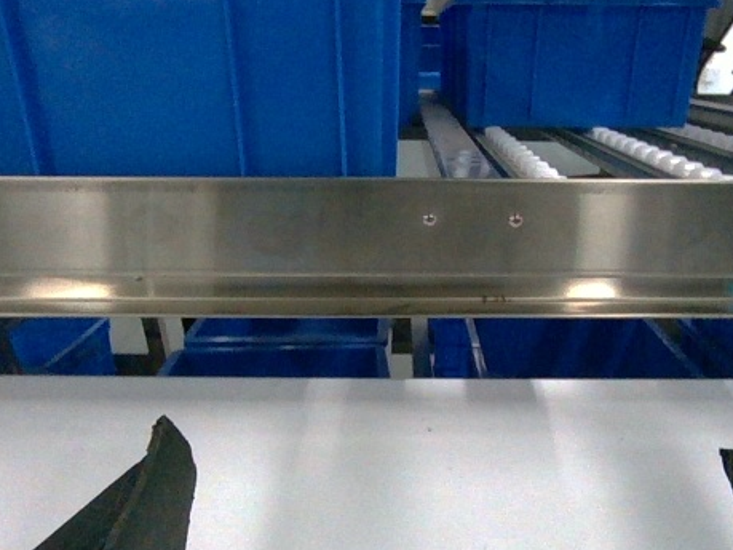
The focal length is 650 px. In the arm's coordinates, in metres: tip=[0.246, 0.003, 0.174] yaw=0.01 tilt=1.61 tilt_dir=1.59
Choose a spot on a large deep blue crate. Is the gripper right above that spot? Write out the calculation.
Large deep blue crate: at (158, 43)
Going straight down, the gripper lands: below the picture
Offset right in the picture: about -0.162 m
Offset up in the picture: about 0.345 m
Picture right, in the arm's axes = (cos(yaw), sin(yaw)) = (cos(0.01), sin(0.01)) = (1.000, 0.010)
Picture up, in the arm's axes = (-sin(yaw), cos(yaw)) = (-0.010, 1.000)
Move = offset right * picture right + offset up * picture up = -0.162 * (1.000, 0.010) + 0.345 * (-0.010, 1.000) = (-0.165, 0.343) m
Target = tip + move = (0.246, 0.003) + (-0.165, 0.343) = (0.081, 0.346) m
Distance to move = sqrt((-0.165)^2 + 0.343^2) = 0.381 m
Lined up (within 0.02 m)? 0.381 >= 0.02, so no
